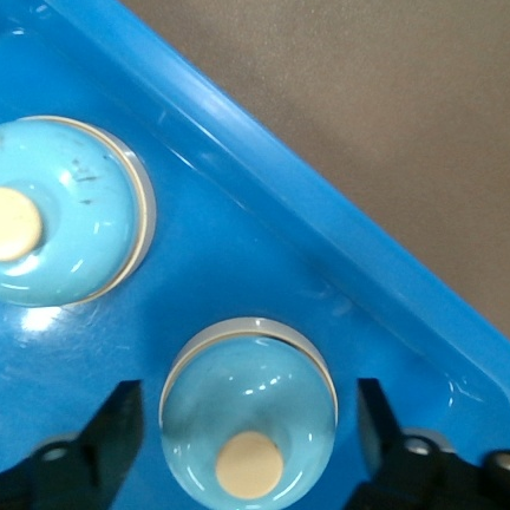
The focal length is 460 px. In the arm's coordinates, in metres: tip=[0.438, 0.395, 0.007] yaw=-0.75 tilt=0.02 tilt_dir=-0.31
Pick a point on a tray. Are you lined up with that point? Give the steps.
Tray: pixel (10, 34)
Going straight down, the gripper lands at: (248, 394)
Gap right in the image: about -0.078 m
Gap up in the image: about 0.127 m
Image right, in the arm's axes = (cos(yaw), sin(yaw)) = (cos(-0.75), sin(-0.75)) = (0.732, -0.682)
Image up, in the arm's axes = (-sin(yaw), cos(yaw)) = (0.682, 0.732)
Move = gap right * image right + gap up * image up = -0.078 * (0.732, -0.682) + 0.127 * (0.682, 0.732) = (0.030, 0.146) m
Target = tip + move = (0.438, 0.395) + (0.030, 0.146) = (0.468, 0.541) m
Length of the move = sqrt(0.030^2 + 0.146^2) = 0.149 m
Lined up (within 0.02 m)? 0.149 >= 0.02, so no
